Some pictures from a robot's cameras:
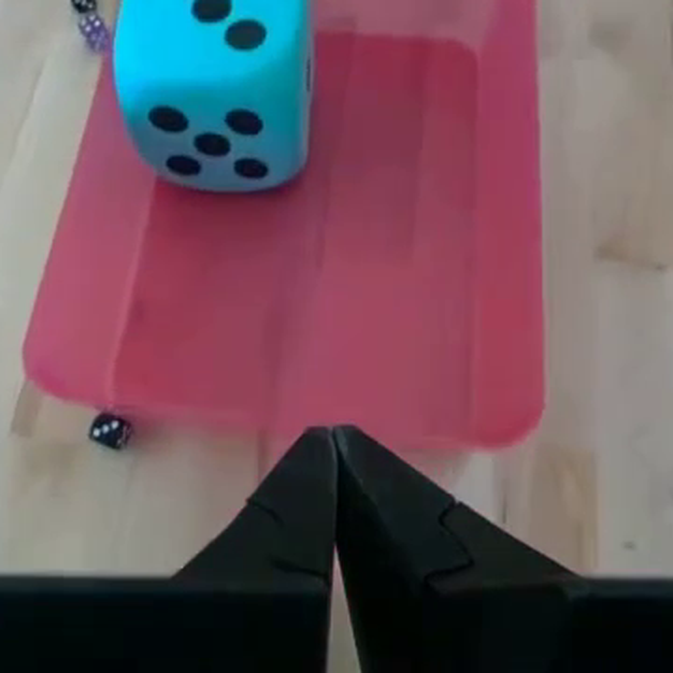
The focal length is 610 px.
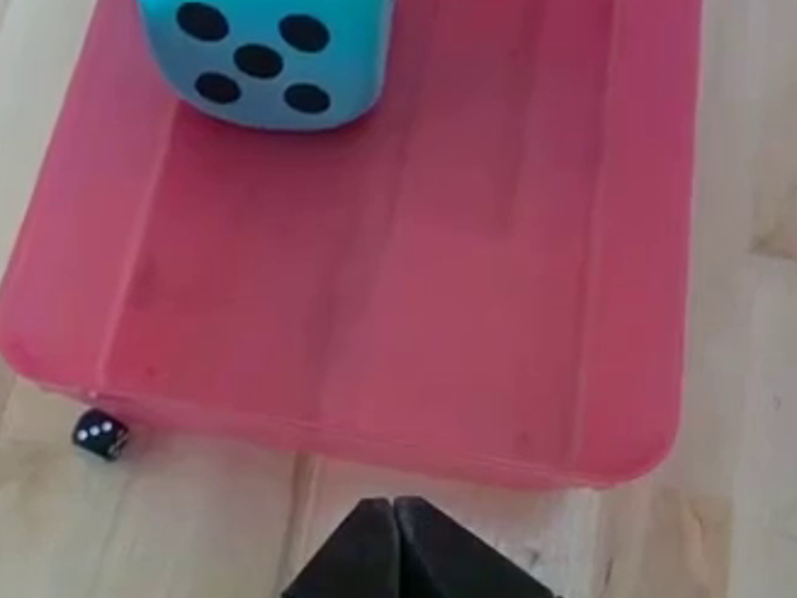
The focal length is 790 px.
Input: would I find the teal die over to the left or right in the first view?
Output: Left
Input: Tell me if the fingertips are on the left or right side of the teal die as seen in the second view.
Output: Right
